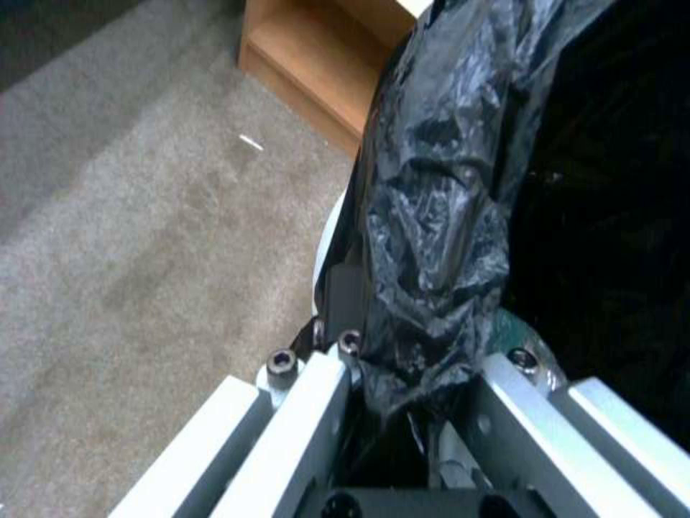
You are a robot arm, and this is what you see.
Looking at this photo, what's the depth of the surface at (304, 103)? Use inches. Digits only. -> 30.0
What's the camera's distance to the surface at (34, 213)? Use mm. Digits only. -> 500
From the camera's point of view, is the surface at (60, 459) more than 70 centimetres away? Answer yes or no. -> No.
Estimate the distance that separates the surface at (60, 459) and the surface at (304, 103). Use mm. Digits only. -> 609
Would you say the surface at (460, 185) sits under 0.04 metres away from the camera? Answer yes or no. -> No.
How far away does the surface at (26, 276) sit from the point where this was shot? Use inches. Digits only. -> 18.4
